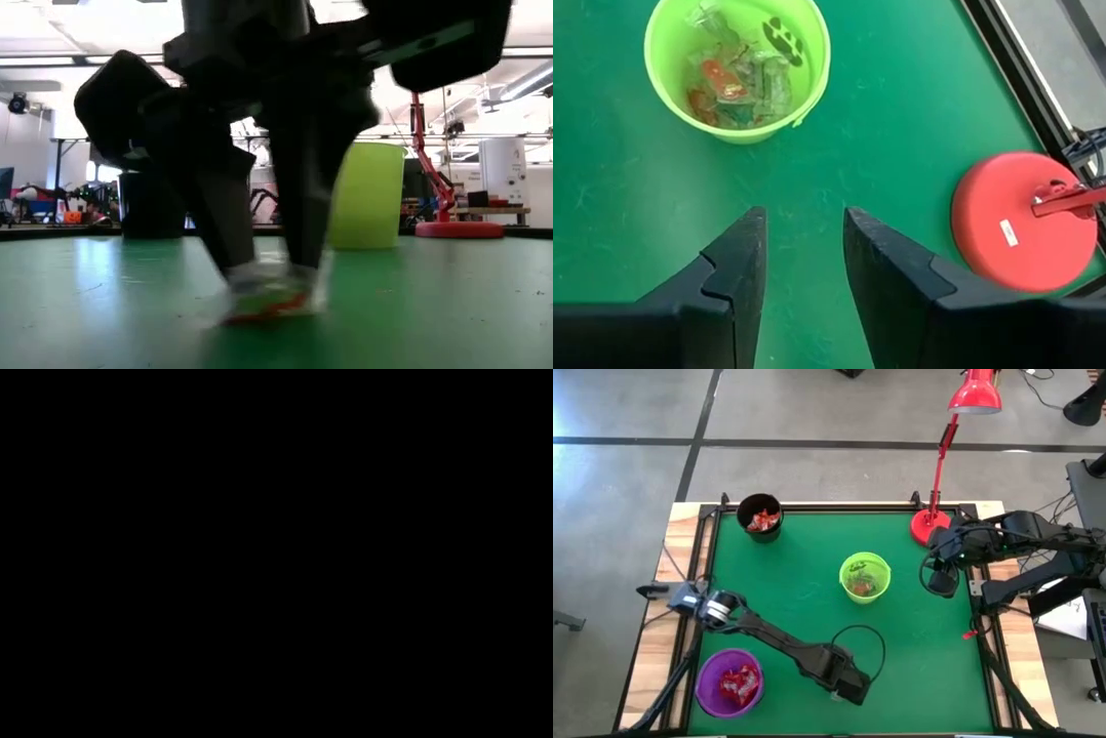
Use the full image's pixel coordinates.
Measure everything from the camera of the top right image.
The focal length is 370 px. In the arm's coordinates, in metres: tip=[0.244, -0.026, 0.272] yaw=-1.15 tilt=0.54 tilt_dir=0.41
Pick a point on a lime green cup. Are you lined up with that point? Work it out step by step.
Lime green cup: pixel (737, 51)
Where the gripper would land: (786, 232)
Offset right in the image ≈ -0.052 m
Offset up in the image ≈ 0.179 m
Image right, in the arm's axes = (cos(yaw), sin(yaw)) = (cos(-1.15), sin(-1.15)) = (0.408, -0.913)
Image up, in the arm's axes = (-sin(yaw), cos(yaw)) = (0.913, 0.408)
Move = offset right × image right + offset up × image up = -0.052 × (0.408, -0.913) + 0.179 × (0.913, 0.408) = (0.142, 0.121) m
Target = tip + move = (0.244, -0.026) + (0.142, 0.121) = (0.386, 0.095) m
Distance to move = √(0.142² + 0.121²) = 0.187 m
Lined up (within 0.02 m)? 0.187 ≥ 0.02, so no
